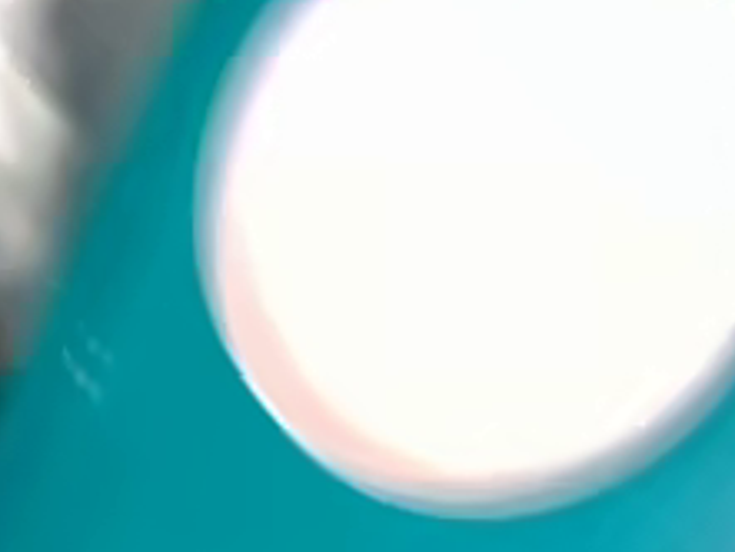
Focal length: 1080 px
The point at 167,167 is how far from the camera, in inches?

Approximately 16.1 inches.

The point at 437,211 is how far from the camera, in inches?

Approximately 13.7 inches.

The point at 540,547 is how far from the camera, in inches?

Approximately 12.0 inches.

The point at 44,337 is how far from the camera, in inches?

Approximately 16.0 inches.

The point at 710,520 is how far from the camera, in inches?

Approximately 11.0 inches.

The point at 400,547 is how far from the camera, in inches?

Approximately 12.9 inches.

